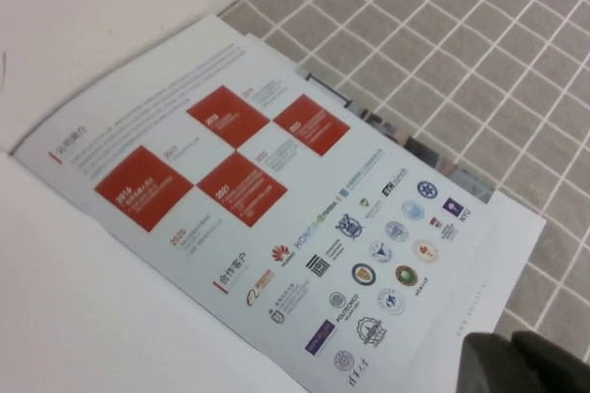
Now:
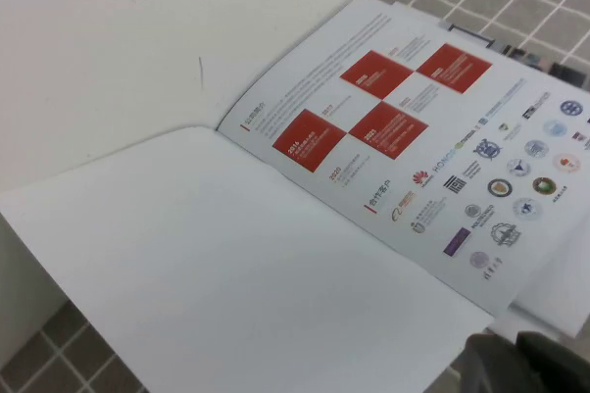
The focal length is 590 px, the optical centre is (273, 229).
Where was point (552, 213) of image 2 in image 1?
[415, 308]
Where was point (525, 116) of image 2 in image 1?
[385, 192]
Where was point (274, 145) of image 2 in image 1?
[97, 188]
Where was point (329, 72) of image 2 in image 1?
[173, 102]
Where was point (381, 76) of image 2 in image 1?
[235, 120]
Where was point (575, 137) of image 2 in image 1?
[432, 223]
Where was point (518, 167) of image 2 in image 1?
[381, 251]
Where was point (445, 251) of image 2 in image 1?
[307, 348]
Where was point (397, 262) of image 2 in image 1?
[252, 357]
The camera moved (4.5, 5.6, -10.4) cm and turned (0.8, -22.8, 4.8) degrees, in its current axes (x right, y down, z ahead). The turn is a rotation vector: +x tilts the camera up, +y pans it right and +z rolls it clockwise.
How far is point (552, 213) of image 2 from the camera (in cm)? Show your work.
Match in image 1: (415, 308)
Lens distortion: small
With the camera's turn undone = (415, 308) rotated by (-0.8, 22.8, -4.8) degrees = (716, 308)
Parallax in x = 716 - 552 = 164 px
Pixels from centre = 716 - 273 = 443 px
Depth = (focal length * move right - pixels from centre * move ahead) / parallax = (590 * 4.5 - 443 * (-10.4)) / 164 = (2655 - (-4607.2)) / 164 = 7262.2 / 164 = 44.3 cm
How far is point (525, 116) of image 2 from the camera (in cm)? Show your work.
Match in image 1: (385, 192)
Lens distortion: small
With the camera's turn undone = (385, 192) rotated by (-0.8, 22.8, -4.8) degrees = (659, 173)
Parallax in x = 659 - 525 = 134 px
Pixels from centre = 659 - 273 = 386 px
Depth = (focal length * move right - pixels from centre * move ahead) / parallax = (590 * 4.5 - 386 * (-10.4)) / 134 = (2655 - (-4014.4)) / 134 = 6669.4 / 134 = 49.8 cm
